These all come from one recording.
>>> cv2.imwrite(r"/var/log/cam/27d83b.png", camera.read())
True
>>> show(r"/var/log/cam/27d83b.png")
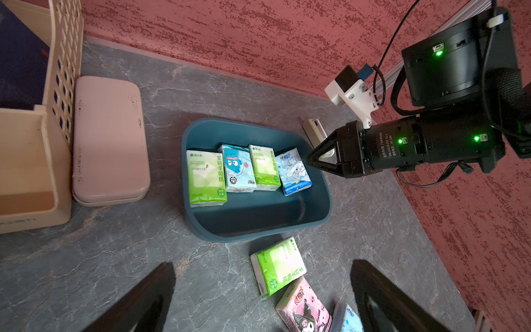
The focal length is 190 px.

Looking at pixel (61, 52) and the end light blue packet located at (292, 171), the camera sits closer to pixel (61, 52).
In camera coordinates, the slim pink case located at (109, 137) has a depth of 22.5 centimetres.
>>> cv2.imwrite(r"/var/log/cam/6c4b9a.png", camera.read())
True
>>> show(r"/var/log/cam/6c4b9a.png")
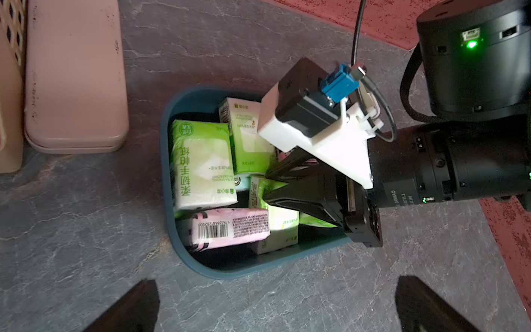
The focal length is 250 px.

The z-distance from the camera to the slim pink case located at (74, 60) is 22.5 centimetres.
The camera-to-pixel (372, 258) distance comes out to 37.1 centimetres.
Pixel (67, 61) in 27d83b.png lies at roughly 22.4 centimetres from the camera.
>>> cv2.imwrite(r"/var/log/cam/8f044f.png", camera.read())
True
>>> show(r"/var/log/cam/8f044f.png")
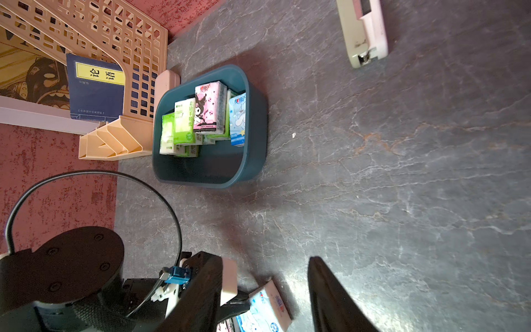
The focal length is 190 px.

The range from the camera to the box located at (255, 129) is 25.3 centimetres.
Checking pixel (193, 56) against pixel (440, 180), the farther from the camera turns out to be pixel (193, 56).
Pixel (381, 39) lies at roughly 18.9 centimetres from the camera.
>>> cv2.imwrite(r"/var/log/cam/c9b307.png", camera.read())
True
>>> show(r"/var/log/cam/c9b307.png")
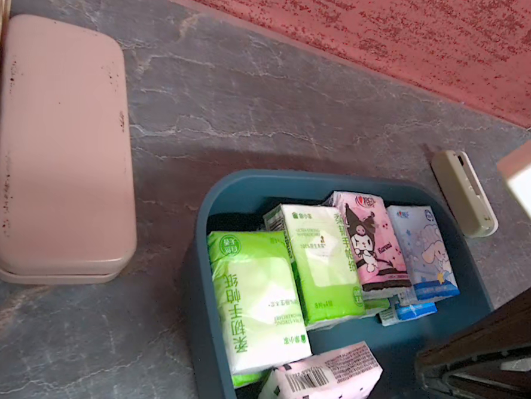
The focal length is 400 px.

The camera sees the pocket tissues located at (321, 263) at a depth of 25.4 centimetres.
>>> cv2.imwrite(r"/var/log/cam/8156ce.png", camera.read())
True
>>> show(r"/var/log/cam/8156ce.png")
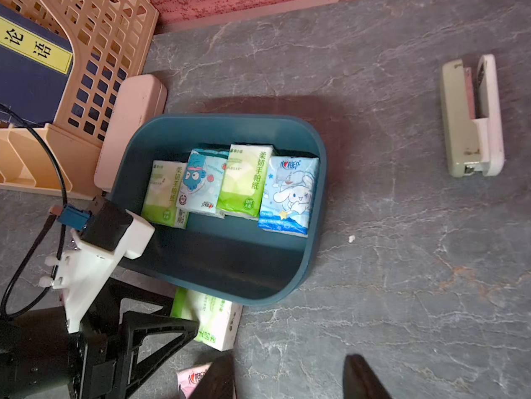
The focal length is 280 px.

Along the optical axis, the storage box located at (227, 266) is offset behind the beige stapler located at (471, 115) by 8.0 centimetres.
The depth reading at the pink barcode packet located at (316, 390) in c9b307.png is 21.5 centimetres.
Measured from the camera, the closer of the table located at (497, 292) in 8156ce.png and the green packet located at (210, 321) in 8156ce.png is the table.
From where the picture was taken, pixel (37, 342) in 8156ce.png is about 21.2 centimetres away.
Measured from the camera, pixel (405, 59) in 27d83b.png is 19.3 centimetres away.
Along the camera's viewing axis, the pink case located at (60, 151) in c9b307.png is 24.1 centimetres out.
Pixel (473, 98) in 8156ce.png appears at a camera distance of 24.5 centimetres.
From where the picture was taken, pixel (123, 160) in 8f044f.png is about 61.6 centimetres away.
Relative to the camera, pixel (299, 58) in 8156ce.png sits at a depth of 36.2 centimetres.
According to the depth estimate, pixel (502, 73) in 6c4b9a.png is 12.3 centimetres from the camera.
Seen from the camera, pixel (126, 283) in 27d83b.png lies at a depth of 19.9 centimetres.
